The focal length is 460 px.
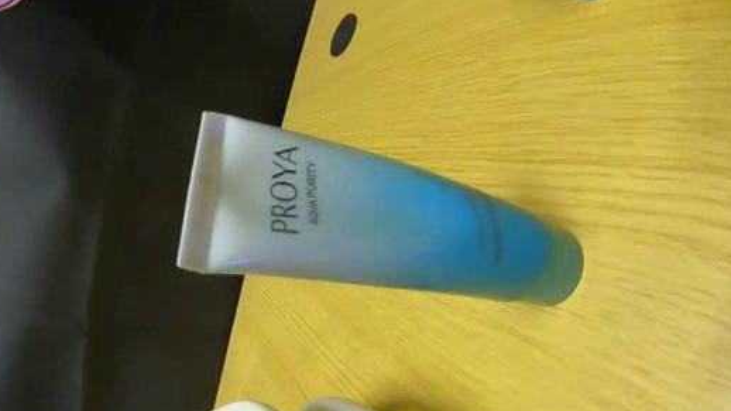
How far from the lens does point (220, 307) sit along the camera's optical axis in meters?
0.50

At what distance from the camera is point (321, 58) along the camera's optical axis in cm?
47.5

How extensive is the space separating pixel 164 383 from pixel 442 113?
462 millimetres

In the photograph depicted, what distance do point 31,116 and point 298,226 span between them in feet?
1.52

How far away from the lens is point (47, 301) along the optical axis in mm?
396

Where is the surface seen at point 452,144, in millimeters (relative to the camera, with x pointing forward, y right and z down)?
(245, 48, -39)

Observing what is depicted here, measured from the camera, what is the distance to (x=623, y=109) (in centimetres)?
15.6

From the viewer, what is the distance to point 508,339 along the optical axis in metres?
0.17

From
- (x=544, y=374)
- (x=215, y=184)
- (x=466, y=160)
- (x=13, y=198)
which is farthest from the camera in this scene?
(x=13, y=198)

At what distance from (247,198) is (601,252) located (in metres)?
0.13

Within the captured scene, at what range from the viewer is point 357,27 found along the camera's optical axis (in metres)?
0.41

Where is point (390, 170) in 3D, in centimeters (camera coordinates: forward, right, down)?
(11.9, 0.7, -1.1)

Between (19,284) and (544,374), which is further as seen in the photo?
(19,284)

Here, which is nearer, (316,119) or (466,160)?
(466,160)

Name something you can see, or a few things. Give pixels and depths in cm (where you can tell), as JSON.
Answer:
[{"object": "white-to-blue skincare tube", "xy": [376, 221], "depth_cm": 10.9}, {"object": "bench", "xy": [639, 259]}]

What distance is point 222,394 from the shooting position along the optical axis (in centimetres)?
47.7

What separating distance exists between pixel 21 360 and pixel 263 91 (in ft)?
1.53

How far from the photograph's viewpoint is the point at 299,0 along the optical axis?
560 mm
